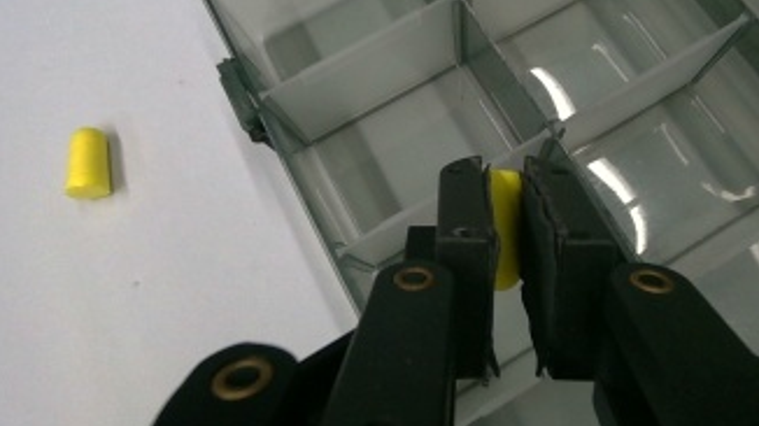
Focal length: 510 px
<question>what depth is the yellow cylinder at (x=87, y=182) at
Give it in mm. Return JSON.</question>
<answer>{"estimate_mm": 166}</answer>
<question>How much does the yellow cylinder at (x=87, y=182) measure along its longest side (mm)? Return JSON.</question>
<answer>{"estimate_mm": 24}</answer>
